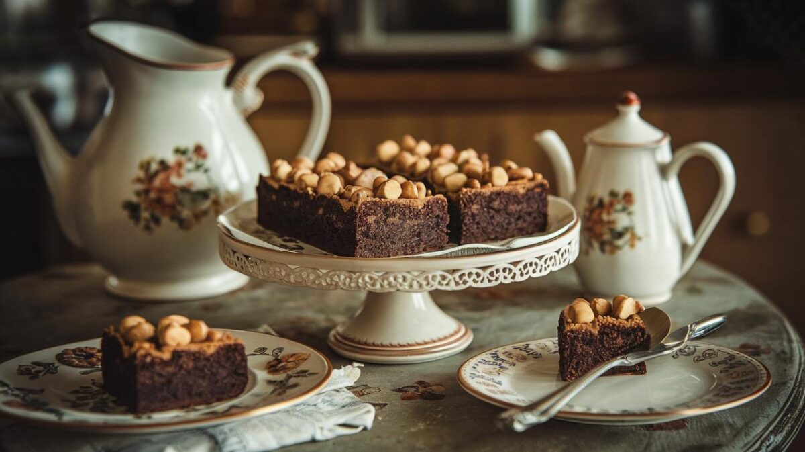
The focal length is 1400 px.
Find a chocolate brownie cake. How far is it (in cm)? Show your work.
Pixel: (351, 209)
Opposite edges: (257, 191), (445, 226)
Span in the image = √((445 - 257)² + (226 - 191)²) = 191 px
Physical span ≈ 12.7 cm
Distance = focal length × physical span / span in the image = 1400 × 12.7 / 191 = 93.1 cm
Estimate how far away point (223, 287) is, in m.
1.08
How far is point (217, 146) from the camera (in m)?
1.05
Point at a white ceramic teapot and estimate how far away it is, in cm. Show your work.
Pixel: (166, 156)
Opposite edges: (106, 287), (222, 50)
Span in the image = √((222 - 106)² + (287 - 50)²) = 264 px
Physical span ≈ 19.7 cm
Distance = focal length × physical span / span in the image = 1400 × 19.7 / 264 = 104.5 cm
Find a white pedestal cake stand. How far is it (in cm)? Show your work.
Pixel: (400, 290)
Opposite edges: (229, 266), (574, 258)
Span in the image = √((574 - 229)² + (266 - 258)²) = 345 px
Physical span ≈ 22.2 cm
Distance = focal length × physical span / span in the image = 1400 × 22.2 / 345 = 90.1 cm
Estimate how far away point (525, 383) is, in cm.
83.7
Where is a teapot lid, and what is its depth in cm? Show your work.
Pixel: (627, 127)
Opposite edges: (584, 136), (667, 133)
Span in the image = √((667 - 584)² + (136 - 133)²) = 83 px
Physical span ≈ 6.1 cm
Distance = focal length × physical span / span in the image = 1400 × 6.1 / 83 = 102.9 cm
